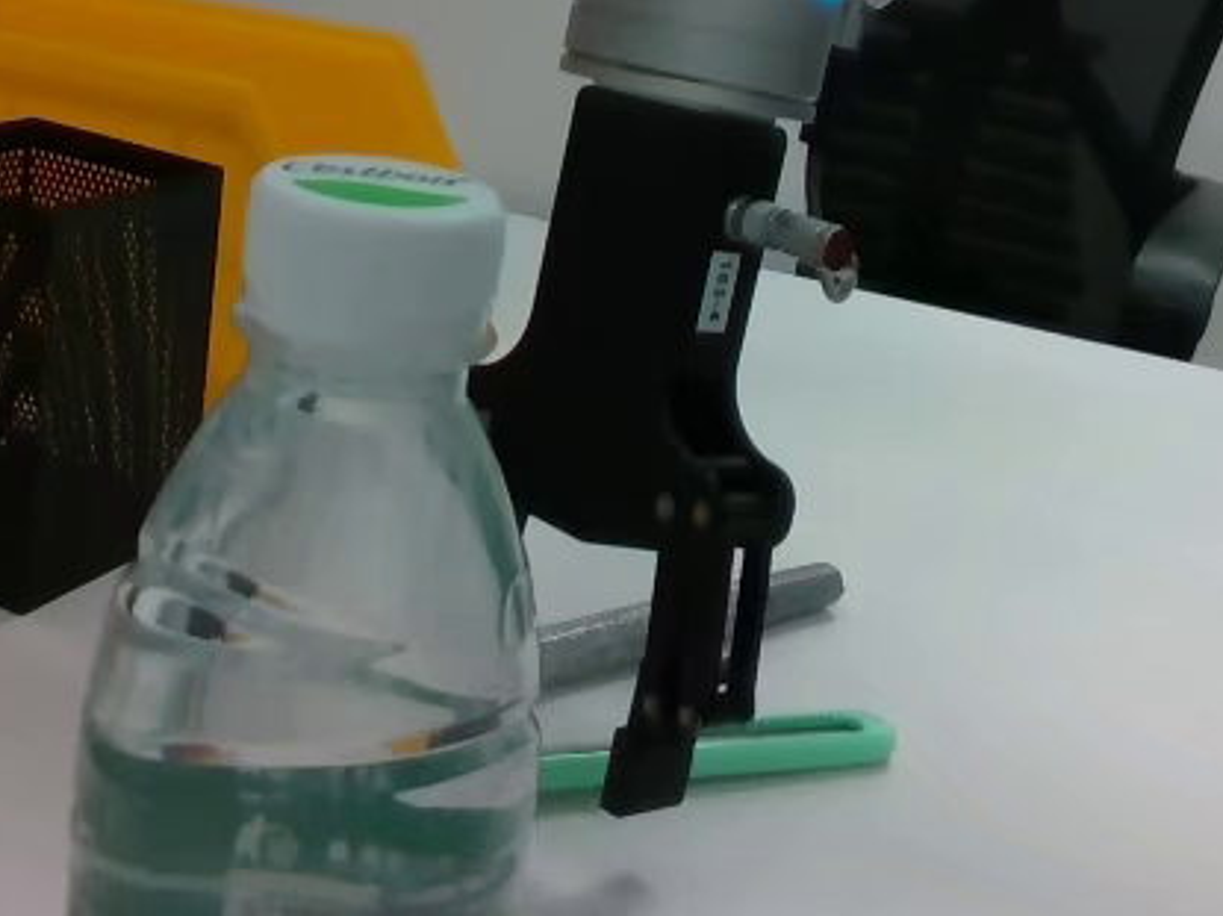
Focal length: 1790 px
Measure the width of the cap from the image.
about 1.2 in

Which object lies further away from the lens, the pen holder or the bottle at pixel [313, 740]?
the pen holder

What distance is there between the bottle at pixel [313, 740] and the pen holder at pixel [25, 260]?
about 10.5 in

